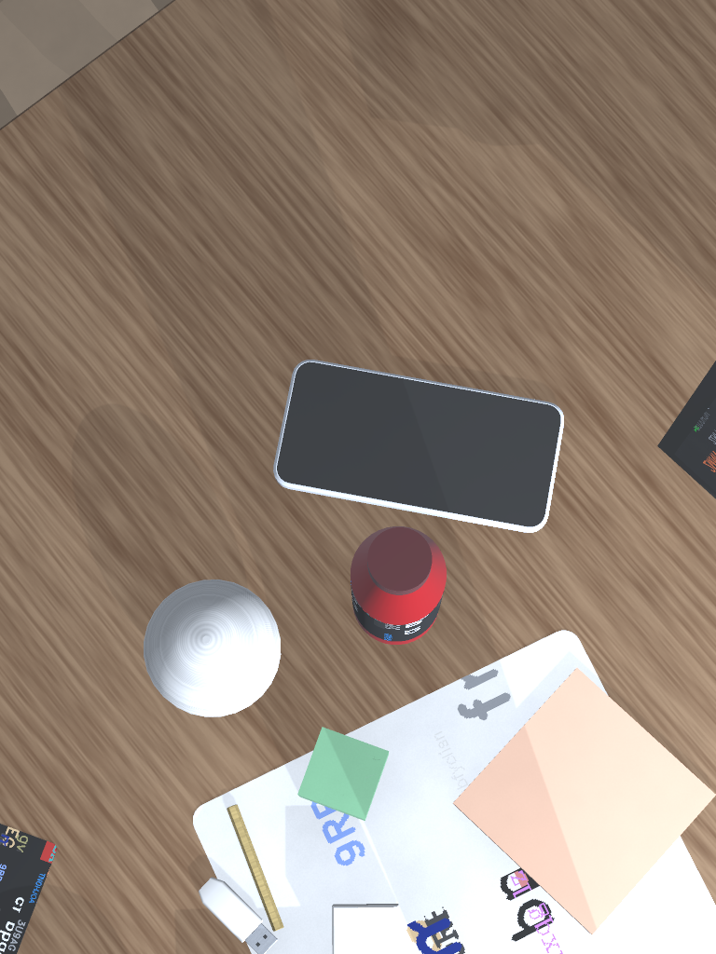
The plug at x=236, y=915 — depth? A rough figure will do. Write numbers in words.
ninety-one centimetres
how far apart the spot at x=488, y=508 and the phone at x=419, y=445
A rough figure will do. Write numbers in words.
five centimetres
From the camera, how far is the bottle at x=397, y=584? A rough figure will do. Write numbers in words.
eighty-one centimetres
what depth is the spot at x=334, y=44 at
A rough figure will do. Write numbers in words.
one hundred two centimetres
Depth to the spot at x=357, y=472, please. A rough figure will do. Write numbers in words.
ninety-six centimetres
